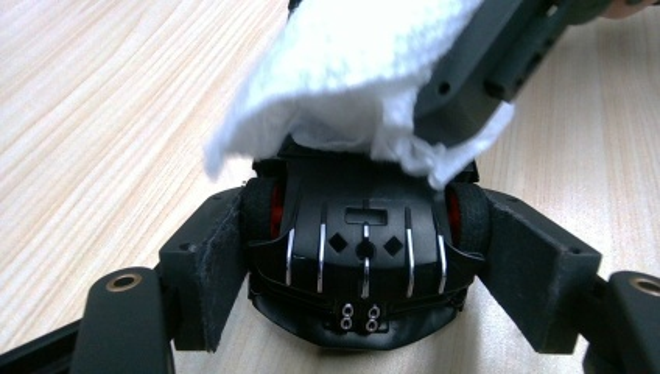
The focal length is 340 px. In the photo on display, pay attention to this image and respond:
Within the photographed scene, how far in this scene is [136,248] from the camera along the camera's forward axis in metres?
0.133

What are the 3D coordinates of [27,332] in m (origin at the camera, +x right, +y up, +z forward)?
(-0.107, -0.052, 0.119)

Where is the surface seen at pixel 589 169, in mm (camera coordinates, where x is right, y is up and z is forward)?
(104, 7, 134)

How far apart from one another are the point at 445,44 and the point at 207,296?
0.072m

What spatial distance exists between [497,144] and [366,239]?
0.097 m

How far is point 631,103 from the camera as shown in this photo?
0.150m

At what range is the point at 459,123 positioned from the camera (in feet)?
0.257

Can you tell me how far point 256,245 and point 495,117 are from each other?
0.068 metres

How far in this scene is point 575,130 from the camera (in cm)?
14.5

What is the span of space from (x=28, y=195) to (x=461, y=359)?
19.1cm

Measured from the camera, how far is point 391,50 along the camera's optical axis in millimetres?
69

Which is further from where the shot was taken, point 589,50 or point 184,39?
point 184,39

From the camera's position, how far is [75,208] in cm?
14.6

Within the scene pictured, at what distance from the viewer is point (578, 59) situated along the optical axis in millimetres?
168

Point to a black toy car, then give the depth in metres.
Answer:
(365, 257), 0.077 metres

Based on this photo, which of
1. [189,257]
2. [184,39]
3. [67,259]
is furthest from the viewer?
[184,39]

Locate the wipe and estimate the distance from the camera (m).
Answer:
(343, 78), 0.069 m

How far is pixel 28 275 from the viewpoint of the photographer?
131 millimetres

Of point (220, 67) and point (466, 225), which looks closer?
point (466, 225)
